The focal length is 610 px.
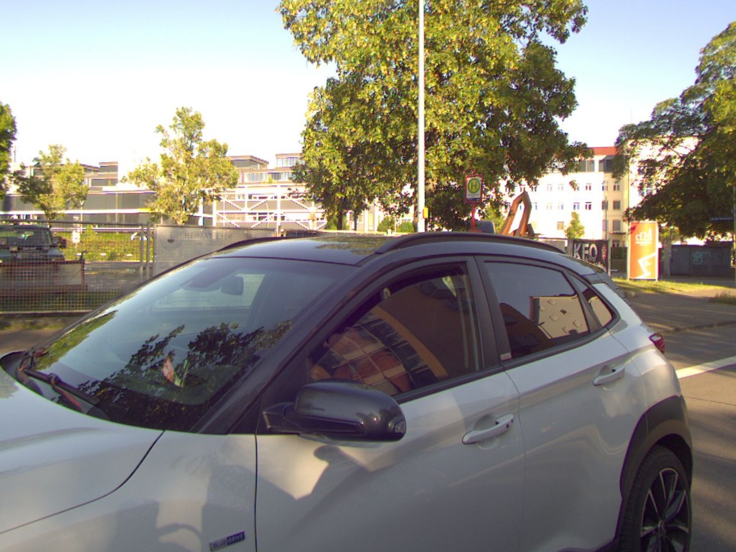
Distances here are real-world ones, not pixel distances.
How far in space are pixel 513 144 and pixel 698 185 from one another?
29.1 meters

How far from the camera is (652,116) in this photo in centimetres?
4212

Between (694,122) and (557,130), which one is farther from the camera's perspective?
(694,122)

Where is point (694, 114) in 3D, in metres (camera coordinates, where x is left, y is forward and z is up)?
(-19.34, 39.39, 9.41)

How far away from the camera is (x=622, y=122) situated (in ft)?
139

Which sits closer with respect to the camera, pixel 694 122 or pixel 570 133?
pixel 570 133

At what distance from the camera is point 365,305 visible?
12.1ft

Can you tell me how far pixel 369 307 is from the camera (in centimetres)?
387

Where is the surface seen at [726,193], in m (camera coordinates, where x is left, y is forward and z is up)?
(-19.25, 36.16, 4.41)

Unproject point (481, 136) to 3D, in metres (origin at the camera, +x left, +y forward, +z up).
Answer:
(-2.79, 15.73, 3.40)

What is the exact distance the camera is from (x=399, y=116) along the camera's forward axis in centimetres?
1711

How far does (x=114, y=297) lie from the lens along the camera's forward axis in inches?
104

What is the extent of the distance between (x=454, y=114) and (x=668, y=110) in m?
32.9

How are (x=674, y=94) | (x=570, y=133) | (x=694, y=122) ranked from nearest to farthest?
(x=570, y=133) → (x=694, y=122) → (x=674, y=94)

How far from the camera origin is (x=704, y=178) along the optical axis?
131 feet

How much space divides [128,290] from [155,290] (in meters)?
0.31

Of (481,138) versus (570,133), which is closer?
(481,138)

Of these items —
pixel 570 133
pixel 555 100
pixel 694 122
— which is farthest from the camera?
pixel 694 122

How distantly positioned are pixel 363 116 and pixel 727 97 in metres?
14.2

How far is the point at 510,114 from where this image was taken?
15489 mm

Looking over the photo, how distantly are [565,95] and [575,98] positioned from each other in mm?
247

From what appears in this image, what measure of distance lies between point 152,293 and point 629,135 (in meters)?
43.8

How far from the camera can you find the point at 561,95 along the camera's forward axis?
16.0m
